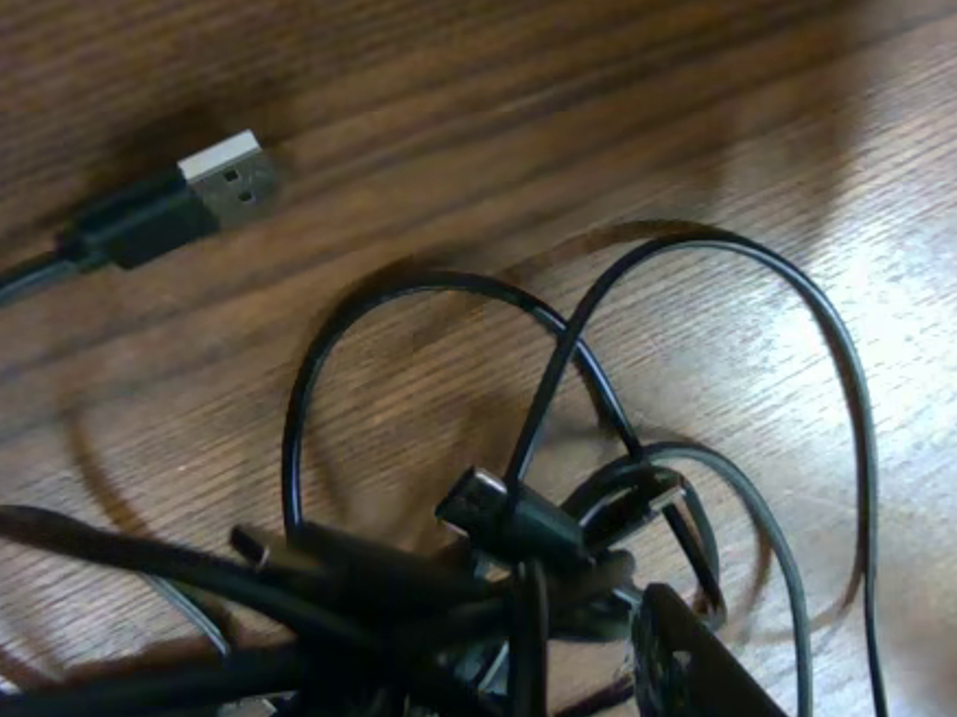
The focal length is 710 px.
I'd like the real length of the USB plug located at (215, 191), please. 34 millimeters
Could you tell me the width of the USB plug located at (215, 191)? 12 millimeters
